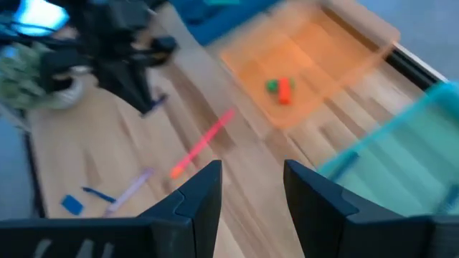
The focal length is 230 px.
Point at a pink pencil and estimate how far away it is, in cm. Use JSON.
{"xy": [206, 138], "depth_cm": 45.4}
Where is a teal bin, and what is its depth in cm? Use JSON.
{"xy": [397, 168], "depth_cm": 36.5}
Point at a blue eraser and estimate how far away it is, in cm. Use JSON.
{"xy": [70, 203], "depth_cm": 46.5}
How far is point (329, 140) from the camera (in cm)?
40.5
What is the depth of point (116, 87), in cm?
29.8
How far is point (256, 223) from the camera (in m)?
0.383
